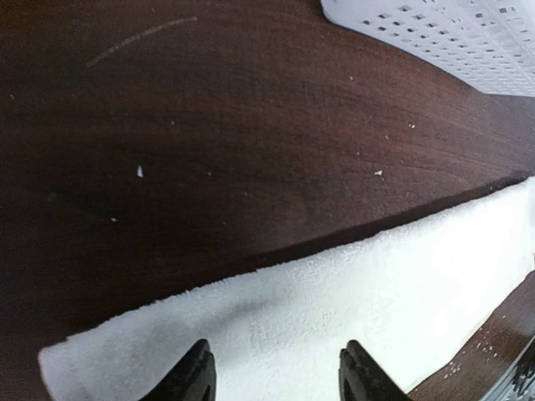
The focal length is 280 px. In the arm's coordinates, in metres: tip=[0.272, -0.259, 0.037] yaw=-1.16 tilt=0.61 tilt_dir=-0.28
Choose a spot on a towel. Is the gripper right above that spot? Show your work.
Towel: pixel (410, 291)
Where the gripper would land: (254, 330)
Error right in the image ≈ 0.102 m
Error up in the image ≈ 0.004 m
Image right, in the arm's axes = (cos(yaw), sin(yaw)) = (cos(-1.16), sin(-1.16)) = (0.399, -0.917)
Image up, in the arm's axes = (-sin(yaw), cos(yaw)) = (0.917, 0.399)
Move = error right · image right + error up · image up = 0.102 · (0.399, -0.917) + 0.004 · (0.917, 0.399) = (0.044, -0.092) m
Target = tip + move = (0.272, -0.259) + (0.044, -0.092) = (0.316, -0.351) m
Length of the move = √(0.044² + (-0.092)²) = 0.102 m
Lined up (within 0.02 m)? 0.102 ≥ 0.02, so no
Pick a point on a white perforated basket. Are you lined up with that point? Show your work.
White perforated basket: pixel (480, 41)
Where the gripper would land: (254, 330)
Error right in the image ≈ 0.100 m
Error up in the image ≈ 0.142 m
Image right, in the arm's axes = (cos(yaw), sin(yaw)) = (cos(-1.16), sin(-1.16)) = (0.399, -0.917)
Image up, in the arm's axes = (-sin(yaw), cos(yaw)) = (0.917, 0.399)
Move = error right · image right + error up · image up = 0.100 · (0.399, -0.917) + 0.142 · (0.917, 0.399) = (0.170, -0.035) m
Target = tip + move = (0.272, -0.259) + (0.170, -0.035) = (0.442, -0.294) m
Length of the move = √(0.170² + (-0.035)²) = 0.174 m
Lined up (within 0.02 m)? 0.174 ≥ 0.02, so no
